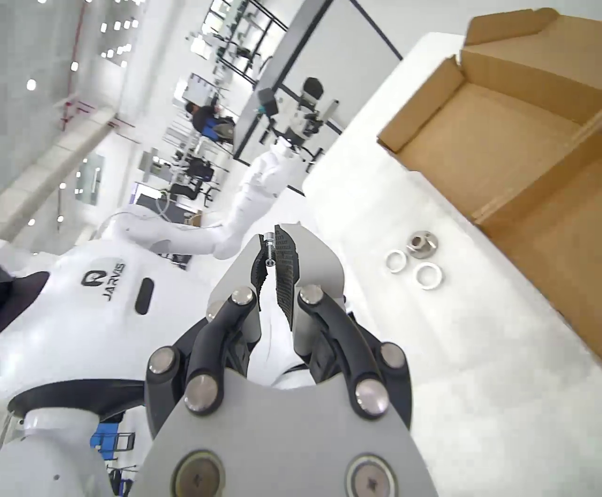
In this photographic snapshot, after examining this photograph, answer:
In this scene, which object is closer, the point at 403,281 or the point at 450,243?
the point at 450,243

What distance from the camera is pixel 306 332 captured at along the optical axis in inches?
3.44

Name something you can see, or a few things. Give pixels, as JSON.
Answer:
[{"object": "small threaded bolt", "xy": [270, 252]}]

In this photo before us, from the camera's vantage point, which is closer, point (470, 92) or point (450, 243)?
point (450, 243)

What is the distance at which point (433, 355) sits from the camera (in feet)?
1.165

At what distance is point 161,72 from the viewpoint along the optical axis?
4.823 metres

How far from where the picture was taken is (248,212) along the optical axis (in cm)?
66.0

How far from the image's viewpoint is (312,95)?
0.521 meters

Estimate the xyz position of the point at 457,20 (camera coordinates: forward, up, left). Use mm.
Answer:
(1287, 1443, -1125)

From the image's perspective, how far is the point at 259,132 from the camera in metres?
0.938

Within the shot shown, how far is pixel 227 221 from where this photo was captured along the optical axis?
0.695 metres

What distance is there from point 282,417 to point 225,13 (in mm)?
6180

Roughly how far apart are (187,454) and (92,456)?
0.414 m

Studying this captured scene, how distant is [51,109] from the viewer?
4.268m

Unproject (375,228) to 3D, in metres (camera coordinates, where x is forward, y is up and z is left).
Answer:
(0.536, 0.030, -0.211)

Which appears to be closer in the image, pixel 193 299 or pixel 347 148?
pixel 193 299

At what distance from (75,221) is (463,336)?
7224 mm

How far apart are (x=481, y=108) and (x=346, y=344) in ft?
1.899
